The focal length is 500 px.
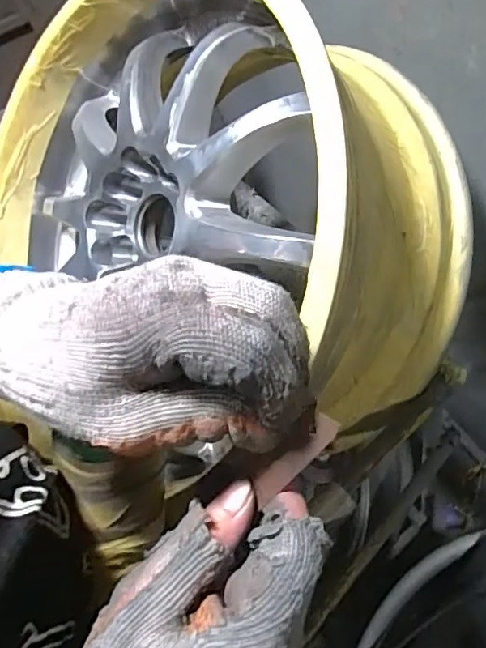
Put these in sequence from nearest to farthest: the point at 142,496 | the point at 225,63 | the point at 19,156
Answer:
1. the point at 142,496
2. the point at 225,63
3. the point at 19,156

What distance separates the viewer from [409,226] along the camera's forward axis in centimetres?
40.3

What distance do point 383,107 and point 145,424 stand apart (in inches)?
13.86

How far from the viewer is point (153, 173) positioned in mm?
476

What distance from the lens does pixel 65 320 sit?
0.227 m

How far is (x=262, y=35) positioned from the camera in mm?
403

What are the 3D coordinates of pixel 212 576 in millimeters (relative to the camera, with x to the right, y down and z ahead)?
(-7, 99, 239)

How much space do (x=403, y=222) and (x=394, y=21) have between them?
0.258m

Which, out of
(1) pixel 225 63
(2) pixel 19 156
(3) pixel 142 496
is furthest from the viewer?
(2) pixel 19 156

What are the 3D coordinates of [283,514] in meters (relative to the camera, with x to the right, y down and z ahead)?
(0.022, 0.079, 0.240)

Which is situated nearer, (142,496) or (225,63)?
(142,496)

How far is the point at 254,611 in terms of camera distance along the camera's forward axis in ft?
0.735

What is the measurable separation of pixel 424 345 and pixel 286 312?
26.1 cm

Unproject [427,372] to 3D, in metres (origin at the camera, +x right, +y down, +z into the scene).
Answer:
(0.173, 0.042, 0.455)

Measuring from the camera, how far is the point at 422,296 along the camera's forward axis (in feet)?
1.379

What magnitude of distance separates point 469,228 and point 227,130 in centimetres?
23.6

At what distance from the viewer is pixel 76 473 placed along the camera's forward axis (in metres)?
0.337

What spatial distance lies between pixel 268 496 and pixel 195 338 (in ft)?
0.302

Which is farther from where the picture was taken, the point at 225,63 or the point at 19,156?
the point at 19,156

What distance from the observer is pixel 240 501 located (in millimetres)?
253

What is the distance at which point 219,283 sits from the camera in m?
0.219

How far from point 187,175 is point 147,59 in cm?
15.7
